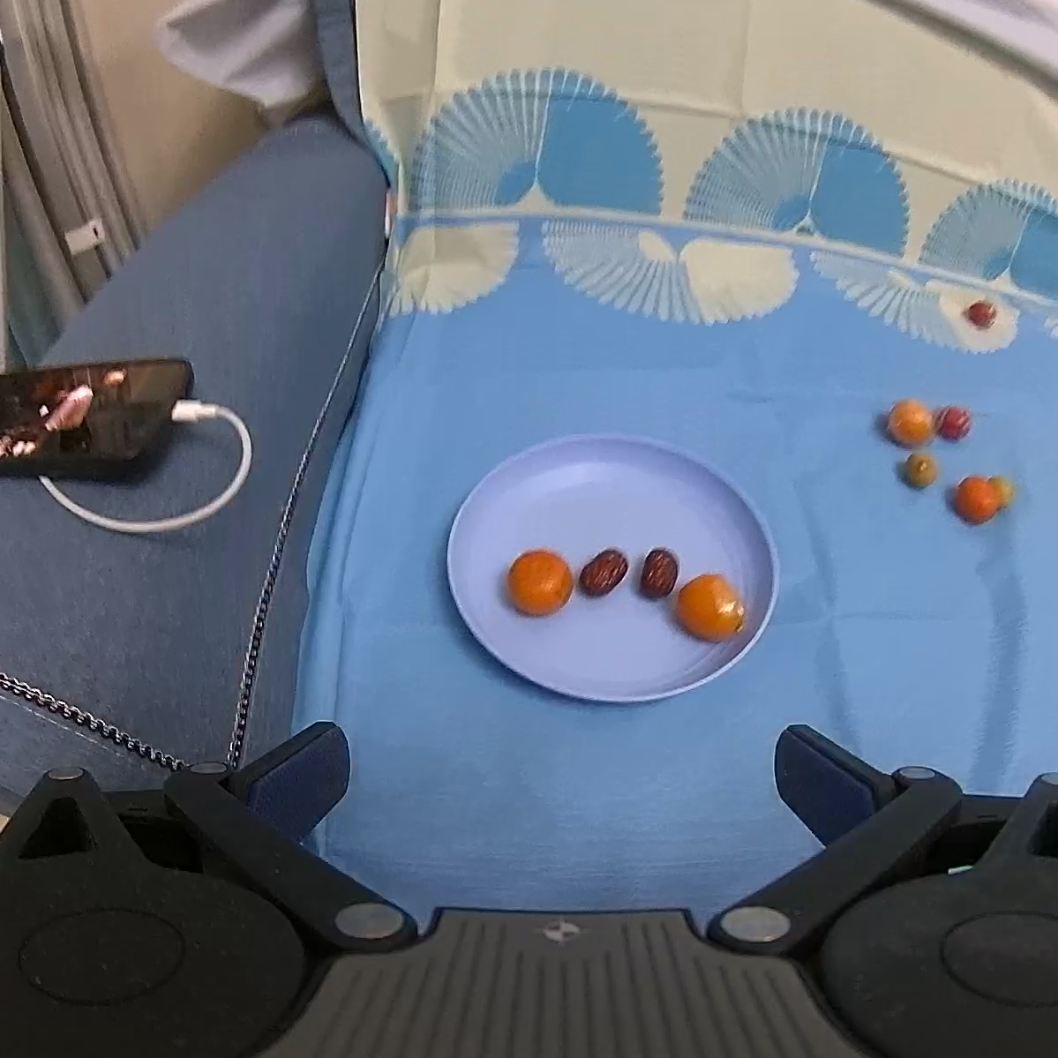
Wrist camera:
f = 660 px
1. Moving rightward in the image from the round orange at x=539, y=576, is the gripper heading toward or away from the phone? Return JSON.
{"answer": "away from"}
2. If the round orange at x=539, y=576 is towed to the right on screen, is it being pulled toward the phone? Return JSON.
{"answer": "no"}
3. If the round orange at x=539, y=576 were perfectly sharp in this shot, would any blur on the phone come from it being in front of the focus or behind the focus? Return JSON.
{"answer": "in front of the focus"}
4. If a fog effect that thickens with distance were added to this image, which of the phone or the red fruit at x=950, y=421 would look more washed out? Return JSON.
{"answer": "the red fruit"}
